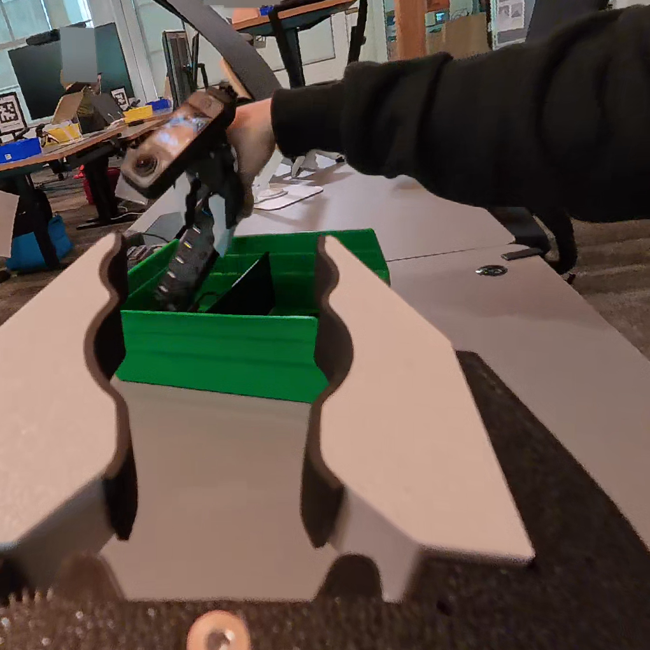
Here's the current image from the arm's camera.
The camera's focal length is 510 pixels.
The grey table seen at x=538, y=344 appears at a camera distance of 55.0 centimeters.
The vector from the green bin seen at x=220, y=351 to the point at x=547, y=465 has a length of 43.4 centimeters.
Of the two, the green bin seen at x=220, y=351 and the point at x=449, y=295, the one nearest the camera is the green bin seen at x=220, y=351.
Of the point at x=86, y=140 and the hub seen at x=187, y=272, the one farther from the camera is the point at x=86, y=140.
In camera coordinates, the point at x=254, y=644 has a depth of 5.2 centimeters.
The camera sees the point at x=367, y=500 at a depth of 7.2 centimeters.
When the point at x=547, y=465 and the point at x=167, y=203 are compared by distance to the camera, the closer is the point at x=547, y=465.
